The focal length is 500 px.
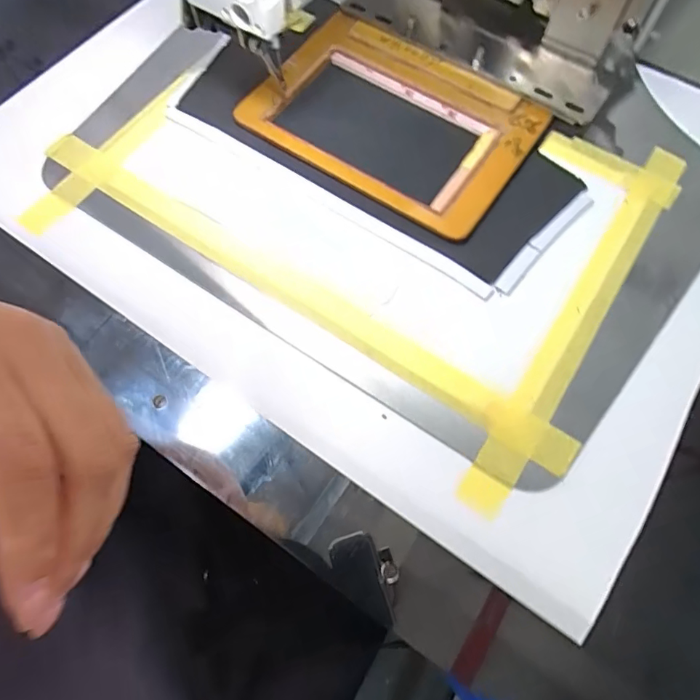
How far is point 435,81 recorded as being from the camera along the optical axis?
374 mm

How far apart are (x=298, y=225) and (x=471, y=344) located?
0.459 ft

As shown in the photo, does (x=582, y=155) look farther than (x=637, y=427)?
Yes

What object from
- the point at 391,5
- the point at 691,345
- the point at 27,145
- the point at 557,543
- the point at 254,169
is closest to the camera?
the point at 557,543

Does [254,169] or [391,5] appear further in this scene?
[391,5]

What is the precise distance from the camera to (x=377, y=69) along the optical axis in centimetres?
38.2

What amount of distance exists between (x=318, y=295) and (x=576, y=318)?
16.1cm

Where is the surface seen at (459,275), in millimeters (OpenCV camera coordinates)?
(70, -48, 319)

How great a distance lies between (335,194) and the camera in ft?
1.13

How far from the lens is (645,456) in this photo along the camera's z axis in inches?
10.69

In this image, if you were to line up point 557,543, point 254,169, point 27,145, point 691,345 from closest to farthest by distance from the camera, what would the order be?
point 557,543 → point 691,345 → point 254,169 → point 27,145

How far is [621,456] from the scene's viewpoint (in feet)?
0.89

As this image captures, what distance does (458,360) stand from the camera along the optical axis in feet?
0.98

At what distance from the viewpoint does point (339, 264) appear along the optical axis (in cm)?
32.3

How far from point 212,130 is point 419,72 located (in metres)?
0.16

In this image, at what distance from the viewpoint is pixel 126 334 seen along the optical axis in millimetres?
310

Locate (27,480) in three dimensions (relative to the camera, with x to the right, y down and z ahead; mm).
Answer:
(-85, 35, 133)

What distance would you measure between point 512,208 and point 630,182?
3.53 inches

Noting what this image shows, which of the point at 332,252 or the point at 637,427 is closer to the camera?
the point at 637,427

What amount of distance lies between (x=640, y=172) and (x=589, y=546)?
10.17 inches

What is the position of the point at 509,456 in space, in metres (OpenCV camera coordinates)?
(0.088, 0.059, 0.275)

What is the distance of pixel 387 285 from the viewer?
315mm

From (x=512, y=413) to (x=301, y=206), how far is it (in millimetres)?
194
